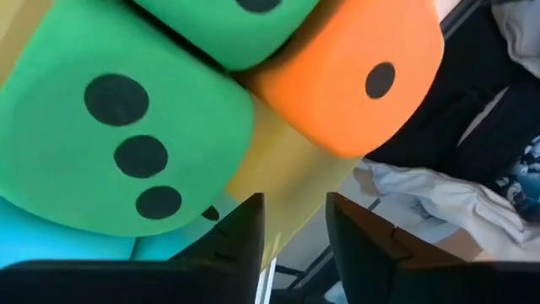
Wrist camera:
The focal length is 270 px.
Determine the lateral and vertical displacement of the end effector required to align it with the green die at (x=126, y=144) in the gripper's frame. Answer in inches.
Answer:
I'd say 2.3 inches to the left and 1.1 inches up.
Vertical misalignment, gripper frame, to the orange-red die at (x=354, y=76): how much and which way in inches?
Answer:
Approximately 1.9 inches up.
How should I move — left/right, up/down — so the gripper aims at the teal die at (x=68, y=241) in inches?
Answer:
3.5 inches to the left and 0.4 inches down.
distance from camera to the teal die at (x=68, y=241) in inches?
Answer:
4.1 inches or so.
What's the horizontal offset of the orange-red die at (x=354, y=76) from the tool tip in this view in inches?
Answer:
Estimate: 1.0 inches to the right.
What's the forward offset of the orange-red die at (x=354, y=76) from the fingertips along the tool axis in inches?
Answer:
Around 0.9 inches forward.
